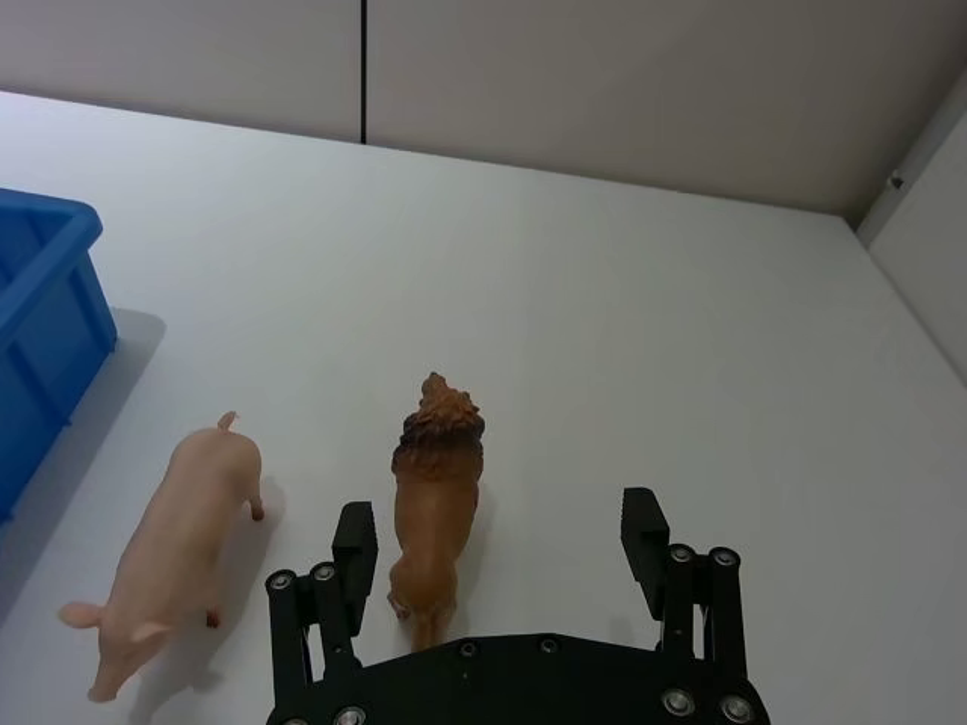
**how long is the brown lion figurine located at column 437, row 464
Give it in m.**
0.100 m.

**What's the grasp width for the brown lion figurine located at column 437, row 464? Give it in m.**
It measures about 0.028 m.

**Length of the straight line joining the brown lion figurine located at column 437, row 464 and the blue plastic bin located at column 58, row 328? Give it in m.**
It comes to 0.178 m.

